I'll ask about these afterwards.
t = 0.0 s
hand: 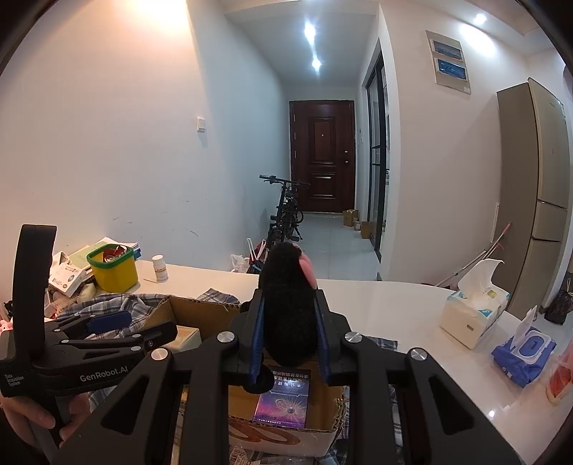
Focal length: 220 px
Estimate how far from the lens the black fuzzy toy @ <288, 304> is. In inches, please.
approx. 4.0 inches
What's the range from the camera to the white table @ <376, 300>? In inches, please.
approx. 15.6 inches
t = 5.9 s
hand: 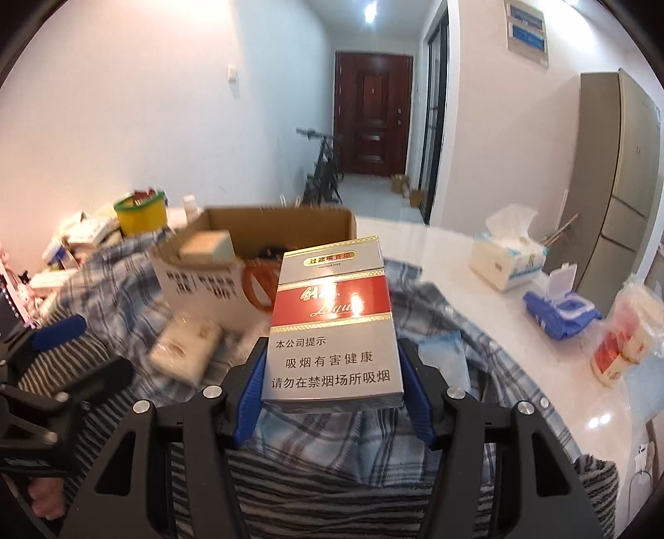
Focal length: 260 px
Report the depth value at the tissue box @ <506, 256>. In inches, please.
approx. 12.7 inches
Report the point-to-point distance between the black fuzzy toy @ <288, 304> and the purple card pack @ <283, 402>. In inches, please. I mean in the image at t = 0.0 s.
approx. 6.0 inches
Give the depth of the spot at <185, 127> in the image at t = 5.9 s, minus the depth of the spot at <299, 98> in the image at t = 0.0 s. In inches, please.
-103.1 inches
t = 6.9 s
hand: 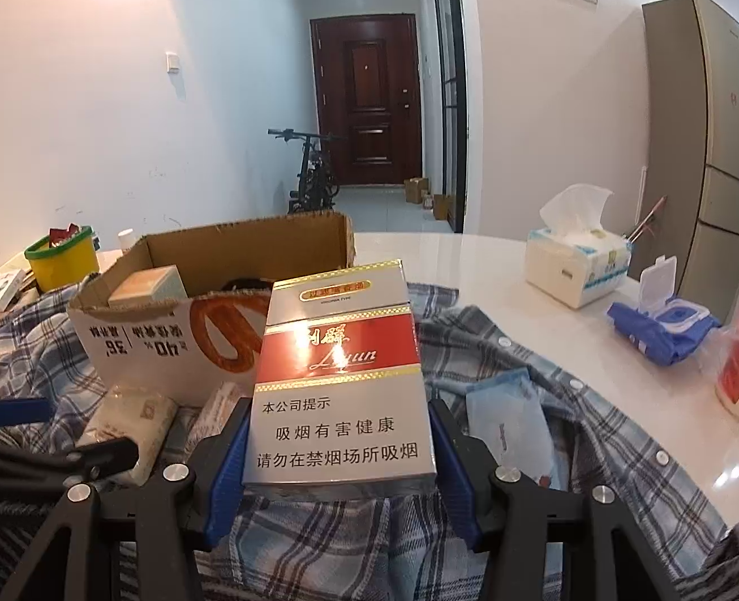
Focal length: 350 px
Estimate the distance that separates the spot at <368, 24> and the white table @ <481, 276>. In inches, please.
approx. 161.7 inches
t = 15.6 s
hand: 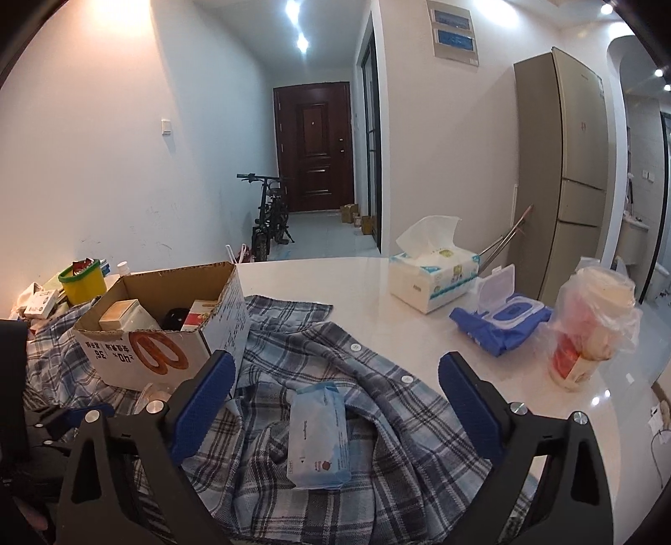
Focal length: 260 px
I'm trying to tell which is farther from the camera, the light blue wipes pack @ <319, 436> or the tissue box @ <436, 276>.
the tissue box
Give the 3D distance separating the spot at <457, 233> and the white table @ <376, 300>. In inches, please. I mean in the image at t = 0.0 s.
approx. 55.6 inches
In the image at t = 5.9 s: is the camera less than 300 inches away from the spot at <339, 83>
yep
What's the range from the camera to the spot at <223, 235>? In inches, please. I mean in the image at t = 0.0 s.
approx. 64.8 inches
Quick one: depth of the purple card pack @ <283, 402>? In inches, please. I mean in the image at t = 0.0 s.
approx. 6.9 inches
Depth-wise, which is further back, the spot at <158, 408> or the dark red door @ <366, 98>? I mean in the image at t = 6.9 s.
the dark red door @ <366, 98>
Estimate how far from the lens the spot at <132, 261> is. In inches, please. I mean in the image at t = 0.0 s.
approx. 17.2 inches
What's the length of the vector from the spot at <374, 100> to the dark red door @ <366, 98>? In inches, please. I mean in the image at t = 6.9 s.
approx. 4.0 inches
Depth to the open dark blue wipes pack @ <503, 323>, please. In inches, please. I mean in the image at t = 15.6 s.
approx. 10.6 inches
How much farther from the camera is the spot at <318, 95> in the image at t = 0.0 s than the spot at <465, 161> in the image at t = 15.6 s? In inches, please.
80.0 inches
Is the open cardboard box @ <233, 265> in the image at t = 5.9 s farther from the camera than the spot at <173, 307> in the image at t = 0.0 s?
nope
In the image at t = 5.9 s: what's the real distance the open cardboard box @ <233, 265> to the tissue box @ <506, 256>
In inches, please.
approx. 14.6 inches
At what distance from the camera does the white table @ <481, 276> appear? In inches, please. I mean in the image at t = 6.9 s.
approx. 16.4 inches
